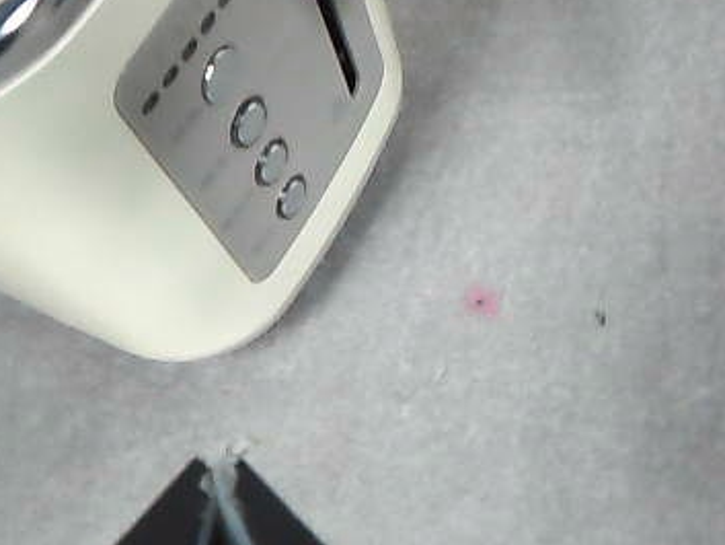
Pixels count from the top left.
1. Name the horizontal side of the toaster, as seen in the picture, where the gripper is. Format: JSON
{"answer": "right"}
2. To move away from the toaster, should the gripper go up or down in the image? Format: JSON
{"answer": "down"}
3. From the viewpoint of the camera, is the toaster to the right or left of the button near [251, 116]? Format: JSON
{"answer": "left"}
